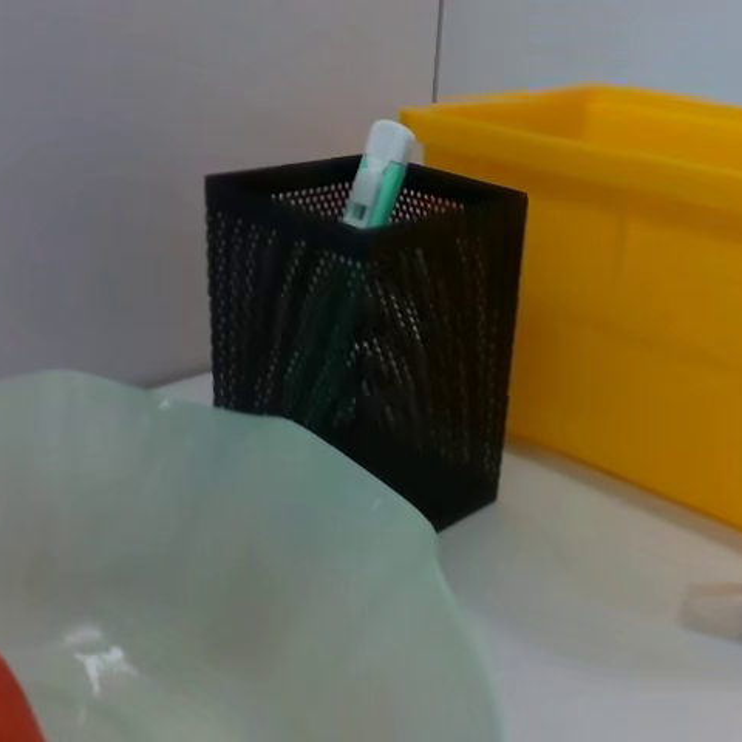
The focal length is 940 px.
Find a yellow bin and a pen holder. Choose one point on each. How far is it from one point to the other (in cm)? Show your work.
Yellow bin: pixel (708, 279), depth ≈ 29.6 cm
Pen holder: pixel (384, 340), depth ≈ 26.4 cm
Difference across the image ≈ 10.2 cm
Depth difference = 29.6 − 26.4 = 3.2 cm
Total distance = √(difference across the image² + depth difference²) = √(10.2² + 3.2²) = 10.7 cm
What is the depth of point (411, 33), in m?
0.44
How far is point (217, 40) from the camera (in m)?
0.37
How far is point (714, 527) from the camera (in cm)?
32.7
